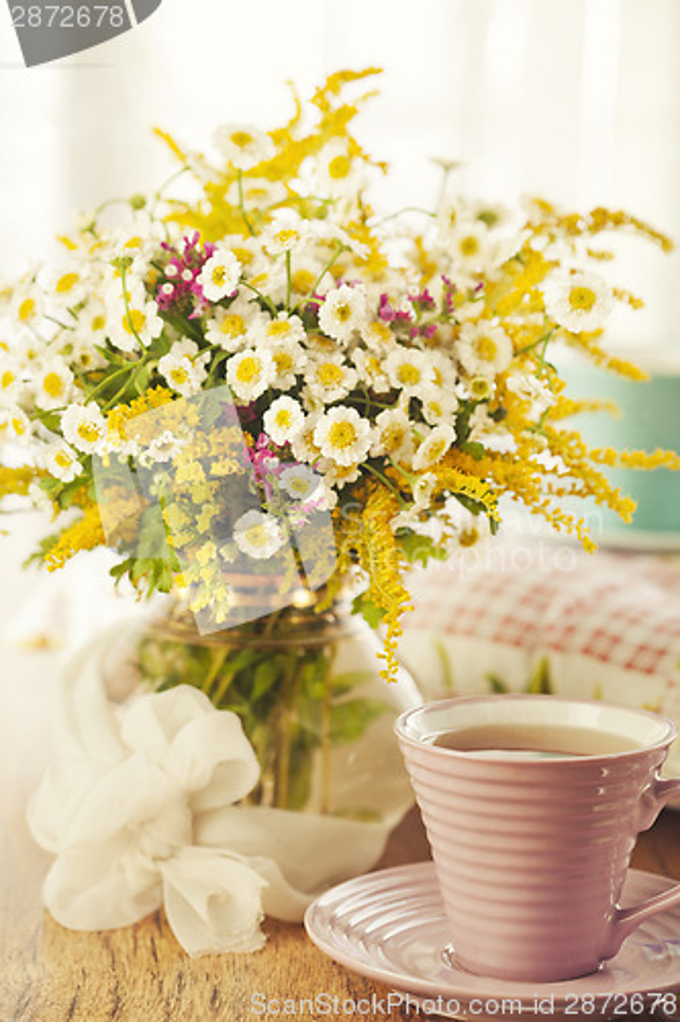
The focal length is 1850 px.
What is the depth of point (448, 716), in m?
0.602
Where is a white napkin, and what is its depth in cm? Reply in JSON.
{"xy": [176, 820], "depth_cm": 64.6}
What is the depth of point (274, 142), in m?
0.660
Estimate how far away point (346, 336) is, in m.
0.605
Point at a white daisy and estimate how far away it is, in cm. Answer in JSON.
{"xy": [578, 301], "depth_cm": 62.0}
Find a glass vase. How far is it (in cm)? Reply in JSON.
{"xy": [293, 700], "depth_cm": 66.2}
